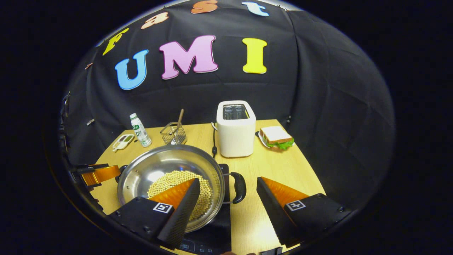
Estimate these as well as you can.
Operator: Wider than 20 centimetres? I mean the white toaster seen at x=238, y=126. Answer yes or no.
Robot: no
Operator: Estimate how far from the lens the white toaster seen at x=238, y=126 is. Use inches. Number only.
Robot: 12.5
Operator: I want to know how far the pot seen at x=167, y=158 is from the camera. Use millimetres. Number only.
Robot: 263
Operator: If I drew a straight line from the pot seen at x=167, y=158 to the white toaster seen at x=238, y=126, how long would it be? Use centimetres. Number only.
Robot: 21.8
